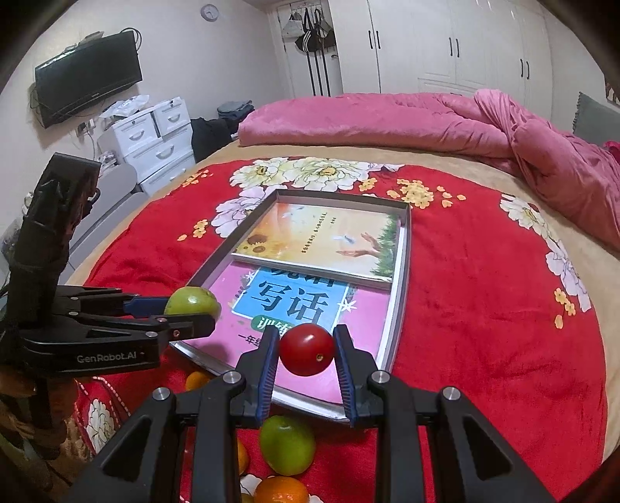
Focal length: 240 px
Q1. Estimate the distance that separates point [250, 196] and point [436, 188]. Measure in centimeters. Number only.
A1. 35.1

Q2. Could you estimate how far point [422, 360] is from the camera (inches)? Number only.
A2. 7.4

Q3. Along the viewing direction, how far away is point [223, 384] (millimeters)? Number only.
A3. 70

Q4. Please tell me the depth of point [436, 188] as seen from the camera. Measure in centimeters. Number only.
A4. 36.7

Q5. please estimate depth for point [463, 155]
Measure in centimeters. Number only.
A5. 53.8

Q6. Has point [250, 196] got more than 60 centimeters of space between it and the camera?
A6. Nope.

